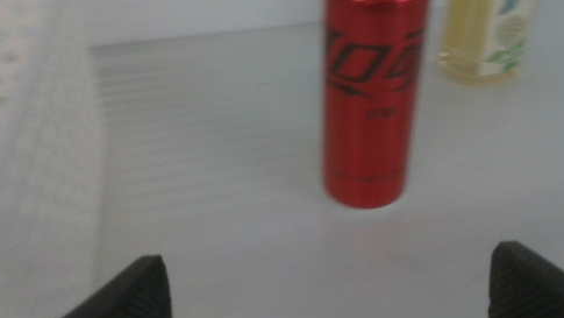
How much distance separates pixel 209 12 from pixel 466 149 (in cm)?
30.6

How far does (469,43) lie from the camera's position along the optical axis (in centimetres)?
43.3

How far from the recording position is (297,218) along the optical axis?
0.334 meters

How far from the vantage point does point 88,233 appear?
31.5cm

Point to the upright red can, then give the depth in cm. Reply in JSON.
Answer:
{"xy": [375, 77], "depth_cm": 26.9}

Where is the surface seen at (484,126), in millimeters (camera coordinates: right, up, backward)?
(158, 25, -403)

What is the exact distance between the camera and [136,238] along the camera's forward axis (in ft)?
1.085

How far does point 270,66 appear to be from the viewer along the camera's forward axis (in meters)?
0.512

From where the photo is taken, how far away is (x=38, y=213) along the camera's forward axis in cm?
22.7

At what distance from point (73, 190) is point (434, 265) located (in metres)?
0.201

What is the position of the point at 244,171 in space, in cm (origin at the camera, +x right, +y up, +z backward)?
(-2.6, -0.9, -37.8)

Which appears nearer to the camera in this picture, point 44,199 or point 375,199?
point 44,199

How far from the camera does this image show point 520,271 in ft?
0.328

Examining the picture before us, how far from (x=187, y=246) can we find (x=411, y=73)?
165 millimetres

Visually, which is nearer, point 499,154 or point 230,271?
point 230,271

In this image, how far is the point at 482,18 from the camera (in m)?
0.411

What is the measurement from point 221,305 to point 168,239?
65 millimetres

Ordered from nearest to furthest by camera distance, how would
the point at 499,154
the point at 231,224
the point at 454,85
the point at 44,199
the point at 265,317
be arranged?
the point at 44,199 → the point at 265,317 → the point at 231,224 → the point at 499,154 → the point at 454,85
